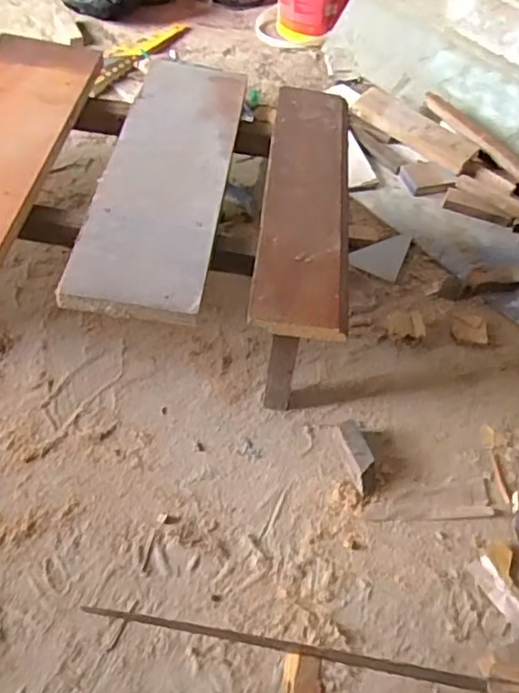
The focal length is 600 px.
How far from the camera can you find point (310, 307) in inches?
19.20

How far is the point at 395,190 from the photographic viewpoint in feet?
2.992

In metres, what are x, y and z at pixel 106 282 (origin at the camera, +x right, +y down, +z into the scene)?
(-0.121, -0.051, 0.476)

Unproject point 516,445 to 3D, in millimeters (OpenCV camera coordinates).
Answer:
(296, 114, 678)

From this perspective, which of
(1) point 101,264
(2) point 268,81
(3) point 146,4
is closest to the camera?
(1) point 101,264

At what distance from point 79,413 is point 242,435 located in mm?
181

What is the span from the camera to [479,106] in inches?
38.43

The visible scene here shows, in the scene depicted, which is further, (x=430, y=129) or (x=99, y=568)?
(x=430, y=129)

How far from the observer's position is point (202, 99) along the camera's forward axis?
63.0cm

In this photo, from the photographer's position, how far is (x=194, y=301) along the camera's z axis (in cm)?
47.5

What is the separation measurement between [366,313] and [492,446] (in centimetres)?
22.6

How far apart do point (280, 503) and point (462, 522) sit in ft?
0.628

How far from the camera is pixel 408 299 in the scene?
0.797 metres

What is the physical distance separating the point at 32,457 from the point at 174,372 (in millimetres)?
177

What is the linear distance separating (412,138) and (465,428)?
490 mm

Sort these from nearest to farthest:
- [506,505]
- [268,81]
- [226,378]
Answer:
[506,505], [226,378], [268,81]

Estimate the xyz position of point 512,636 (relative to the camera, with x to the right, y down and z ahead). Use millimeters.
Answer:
(237, 271, 556)

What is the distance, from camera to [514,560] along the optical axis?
59.9 cm

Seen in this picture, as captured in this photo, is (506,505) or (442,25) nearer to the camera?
(506,505)

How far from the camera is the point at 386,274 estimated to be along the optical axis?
2.666ft

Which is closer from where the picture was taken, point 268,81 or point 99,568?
point 99,568

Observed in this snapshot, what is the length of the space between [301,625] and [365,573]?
0.081 metres

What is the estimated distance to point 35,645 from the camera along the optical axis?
529 mm
